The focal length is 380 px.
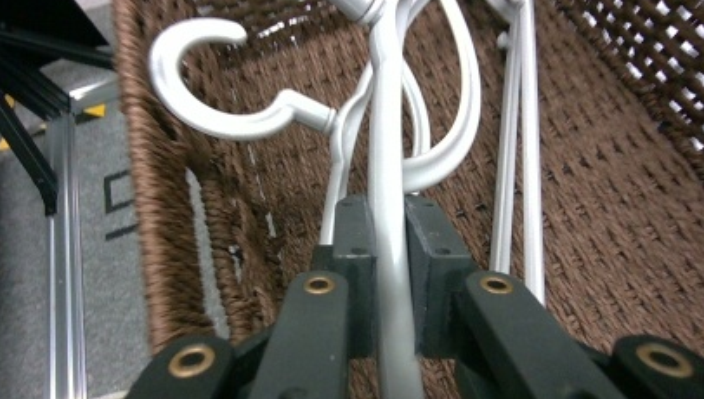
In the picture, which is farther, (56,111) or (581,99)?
(56,111)

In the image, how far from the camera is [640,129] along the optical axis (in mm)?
224

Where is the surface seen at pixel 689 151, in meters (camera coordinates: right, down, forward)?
(0.191, -0.027, 0.211)

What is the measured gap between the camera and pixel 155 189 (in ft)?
0.381

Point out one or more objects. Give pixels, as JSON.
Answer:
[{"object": "basket", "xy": [449, 207]}]

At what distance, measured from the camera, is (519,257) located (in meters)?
0.203

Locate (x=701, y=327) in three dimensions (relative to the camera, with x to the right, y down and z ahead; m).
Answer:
(0.168, 0.061, 0.180)

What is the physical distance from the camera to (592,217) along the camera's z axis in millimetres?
206

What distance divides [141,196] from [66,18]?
50.60 inches

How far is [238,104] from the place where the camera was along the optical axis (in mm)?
262

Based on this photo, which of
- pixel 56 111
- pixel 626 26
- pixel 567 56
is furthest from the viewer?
pixel 56 111

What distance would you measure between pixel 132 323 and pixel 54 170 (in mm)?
554

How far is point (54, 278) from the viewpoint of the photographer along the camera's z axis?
0.970m

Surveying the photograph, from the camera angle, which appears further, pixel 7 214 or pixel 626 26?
pixel 7 214

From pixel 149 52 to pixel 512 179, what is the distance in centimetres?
19.2

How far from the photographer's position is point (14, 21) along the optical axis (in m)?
0.982

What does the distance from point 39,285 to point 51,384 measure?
25.6 cm

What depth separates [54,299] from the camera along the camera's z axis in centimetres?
94.7
